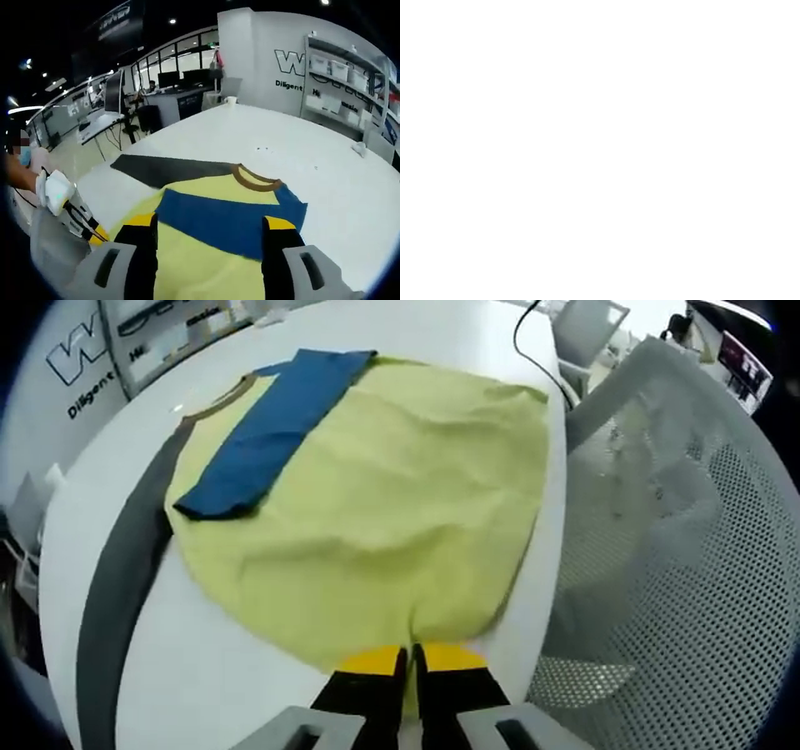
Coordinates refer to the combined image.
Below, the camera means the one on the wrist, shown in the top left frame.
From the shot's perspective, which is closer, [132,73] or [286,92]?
[286,92]

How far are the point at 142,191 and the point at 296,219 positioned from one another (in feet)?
1.251

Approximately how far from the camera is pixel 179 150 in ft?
1.567

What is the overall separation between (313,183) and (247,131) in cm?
37.6

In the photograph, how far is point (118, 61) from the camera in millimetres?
3740

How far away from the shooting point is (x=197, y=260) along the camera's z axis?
178 mm

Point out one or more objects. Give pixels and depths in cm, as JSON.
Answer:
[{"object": "brown collar", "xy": [254, 177], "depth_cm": 33.2}]

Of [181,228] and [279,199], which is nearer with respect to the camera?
[181,228]

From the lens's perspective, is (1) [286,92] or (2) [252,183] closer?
(2) [252,183]

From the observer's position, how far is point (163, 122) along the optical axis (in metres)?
2.440

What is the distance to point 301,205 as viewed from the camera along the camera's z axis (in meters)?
0.231

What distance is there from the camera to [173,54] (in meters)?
3.374

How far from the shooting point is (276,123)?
0.660m

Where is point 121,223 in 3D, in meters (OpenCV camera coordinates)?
(-0.205, 0.157, 0.233)

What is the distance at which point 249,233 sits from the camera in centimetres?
21.1

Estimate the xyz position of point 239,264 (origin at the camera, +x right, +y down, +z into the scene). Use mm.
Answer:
(53, 184, 166)

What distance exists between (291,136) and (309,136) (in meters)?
0.144

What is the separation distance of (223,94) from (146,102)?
163.7 cm
